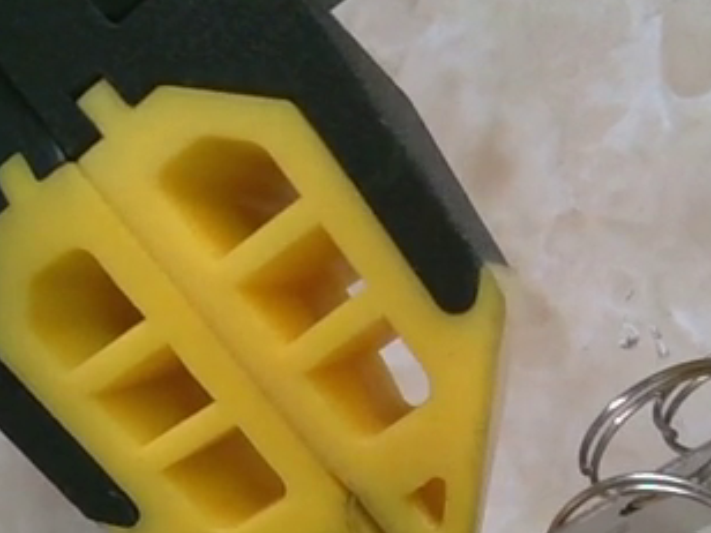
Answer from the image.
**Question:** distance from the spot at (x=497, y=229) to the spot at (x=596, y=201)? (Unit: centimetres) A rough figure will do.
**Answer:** About 4 cm.

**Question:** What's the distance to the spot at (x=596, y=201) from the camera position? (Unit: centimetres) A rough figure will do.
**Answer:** About 31 cm.

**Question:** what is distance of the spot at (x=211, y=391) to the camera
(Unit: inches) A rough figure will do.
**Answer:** About 4 in.

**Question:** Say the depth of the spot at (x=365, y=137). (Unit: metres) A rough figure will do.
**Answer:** About 0.08 m.

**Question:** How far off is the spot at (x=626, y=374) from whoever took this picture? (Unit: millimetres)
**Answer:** About 285 mm.

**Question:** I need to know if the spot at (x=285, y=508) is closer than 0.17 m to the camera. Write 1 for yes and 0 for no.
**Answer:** 1

